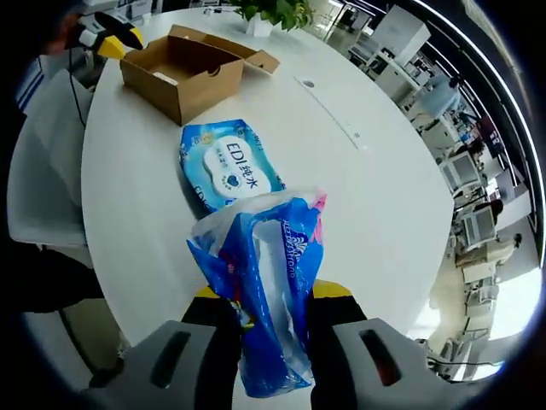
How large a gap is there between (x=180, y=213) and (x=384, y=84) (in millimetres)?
3248

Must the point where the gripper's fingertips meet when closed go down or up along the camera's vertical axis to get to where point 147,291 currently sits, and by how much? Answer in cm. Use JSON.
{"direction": "down", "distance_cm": 6.2}

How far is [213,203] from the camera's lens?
19.6 cm

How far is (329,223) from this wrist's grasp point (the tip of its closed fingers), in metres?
0.178

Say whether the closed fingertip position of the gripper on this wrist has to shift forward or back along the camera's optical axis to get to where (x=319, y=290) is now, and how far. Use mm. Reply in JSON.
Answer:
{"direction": "back", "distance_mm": 44}

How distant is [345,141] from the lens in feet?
1.240

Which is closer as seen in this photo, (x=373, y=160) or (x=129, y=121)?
(x=129, y=121)

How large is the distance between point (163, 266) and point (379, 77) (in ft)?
11.040

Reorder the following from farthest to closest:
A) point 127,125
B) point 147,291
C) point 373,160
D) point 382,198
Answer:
point 373,160, point 382,198, point 127,125, point 147,291

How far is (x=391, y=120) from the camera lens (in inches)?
21.31

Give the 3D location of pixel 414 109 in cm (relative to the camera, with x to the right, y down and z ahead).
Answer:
(192.9, -126.5, 165.4)

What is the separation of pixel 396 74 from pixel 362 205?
2980 millimetres

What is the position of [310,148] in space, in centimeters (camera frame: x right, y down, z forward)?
(7.1, -10.4, 33.3)

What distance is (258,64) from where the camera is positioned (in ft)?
1.005

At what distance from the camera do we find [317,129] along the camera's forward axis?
363 millimetres

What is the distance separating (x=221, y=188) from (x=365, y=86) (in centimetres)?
78.8

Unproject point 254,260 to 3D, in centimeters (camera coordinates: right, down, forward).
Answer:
(-0.8, 2.5, 7.4)

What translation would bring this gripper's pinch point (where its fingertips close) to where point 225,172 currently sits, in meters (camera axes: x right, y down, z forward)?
(-0.071, -0.092, 0.088)

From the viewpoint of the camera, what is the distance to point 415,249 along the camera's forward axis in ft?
1.088

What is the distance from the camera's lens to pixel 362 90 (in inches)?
22.14

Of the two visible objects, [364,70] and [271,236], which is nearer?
[271,236]

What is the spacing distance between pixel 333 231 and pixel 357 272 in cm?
8.5

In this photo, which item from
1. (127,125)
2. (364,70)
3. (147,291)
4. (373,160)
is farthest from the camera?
(364,70)

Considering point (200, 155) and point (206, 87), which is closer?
point (200, 155)

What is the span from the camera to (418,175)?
45.8cm

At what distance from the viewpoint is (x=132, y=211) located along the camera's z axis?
0.200 metres

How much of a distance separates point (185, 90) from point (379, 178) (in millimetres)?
429
